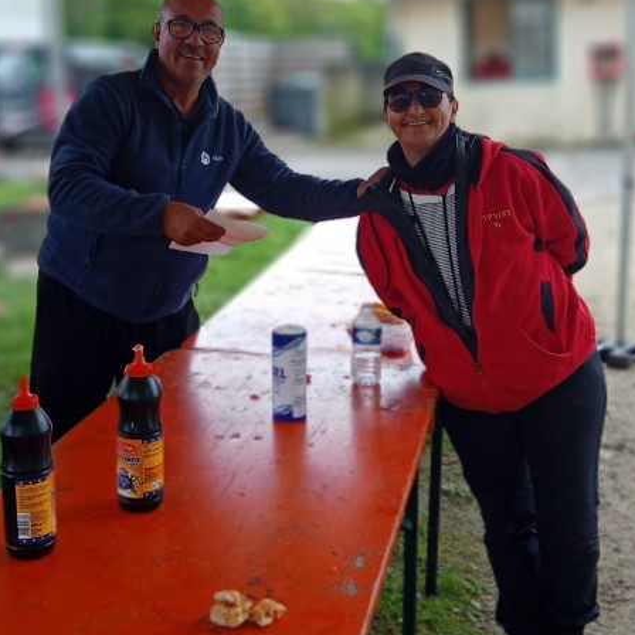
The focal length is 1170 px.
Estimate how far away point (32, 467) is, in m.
1.752
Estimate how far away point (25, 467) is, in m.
1.752
